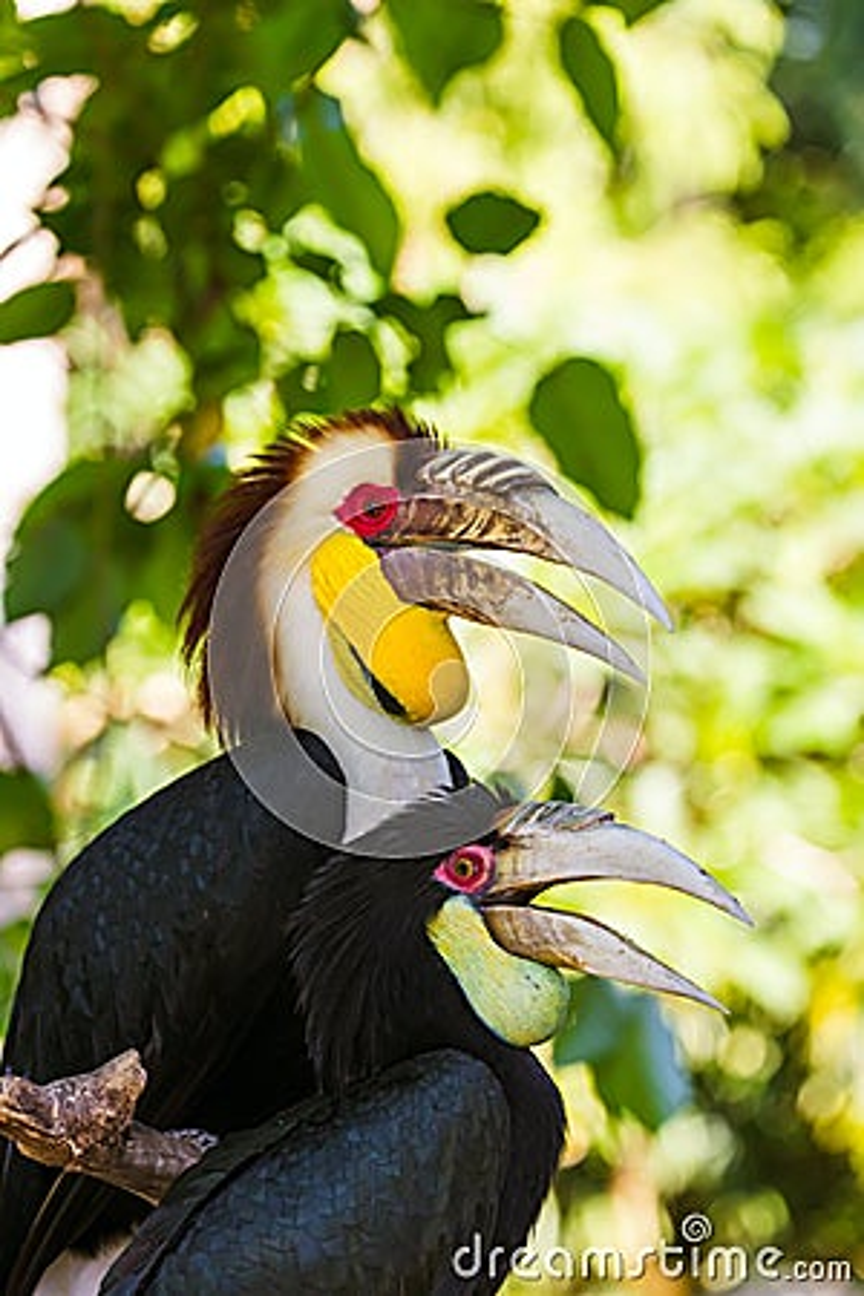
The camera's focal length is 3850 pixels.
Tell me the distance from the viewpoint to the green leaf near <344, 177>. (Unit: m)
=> 2.47m
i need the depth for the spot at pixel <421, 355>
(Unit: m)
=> 2.63m
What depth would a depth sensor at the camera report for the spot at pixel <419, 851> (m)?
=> 2.04m
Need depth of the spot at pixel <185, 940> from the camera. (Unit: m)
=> 2.28m
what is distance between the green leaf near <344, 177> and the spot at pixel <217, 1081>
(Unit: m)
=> 0.59m
